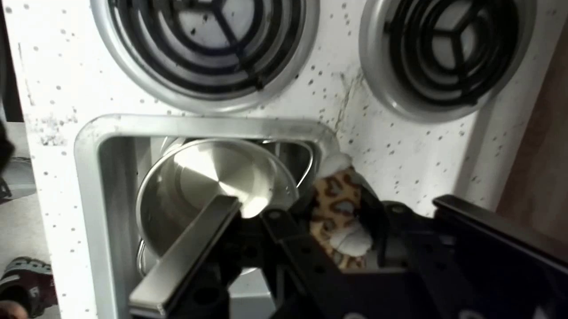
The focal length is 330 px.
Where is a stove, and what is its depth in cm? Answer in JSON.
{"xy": [214, 53], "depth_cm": 19.4}
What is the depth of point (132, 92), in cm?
20.1
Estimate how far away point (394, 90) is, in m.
0.223
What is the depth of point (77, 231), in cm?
22.8
